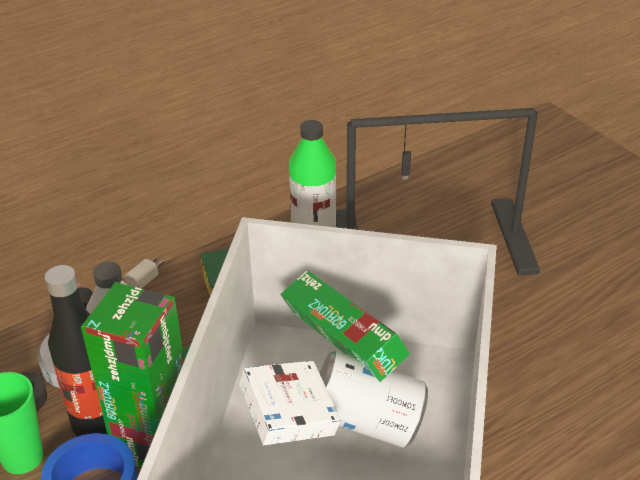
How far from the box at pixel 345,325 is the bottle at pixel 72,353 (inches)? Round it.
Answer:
11
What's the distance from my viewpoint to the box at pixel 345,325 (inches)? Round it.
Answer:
40
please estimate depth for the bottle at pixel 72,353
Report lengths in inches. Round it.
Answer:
39
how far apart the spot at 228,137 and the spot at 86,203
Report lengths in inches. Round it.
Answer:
20
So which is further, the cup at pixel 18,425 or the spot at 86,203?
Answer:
spot at 86,203
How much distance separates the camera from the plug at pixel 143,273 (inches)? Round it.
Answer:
50
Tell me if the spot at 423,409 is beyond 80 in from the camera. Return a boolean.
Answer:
false
